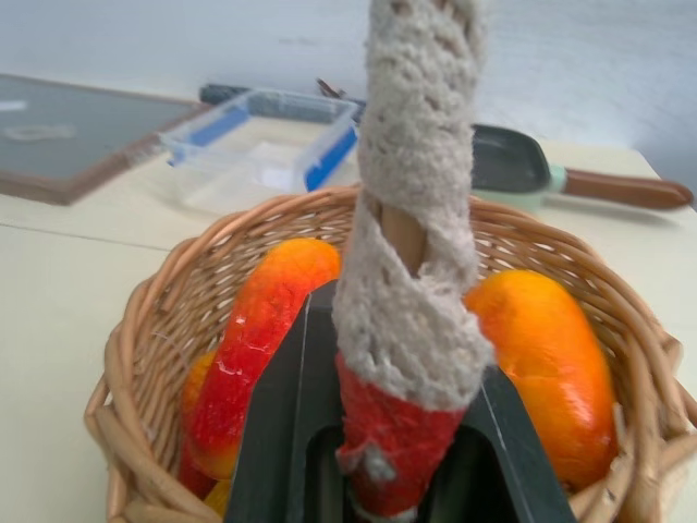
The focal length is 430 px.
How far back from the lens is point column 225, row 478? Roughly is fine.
The depth is 132 mm.
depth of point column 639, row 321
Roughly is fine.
Maybe 154 mm.
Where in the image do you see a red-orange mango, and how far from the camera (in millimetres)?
column 256, row 339, 147 mm
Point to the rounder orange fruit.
column 545, row 365
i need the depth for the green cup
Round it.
This photo doesn't show any green cup.
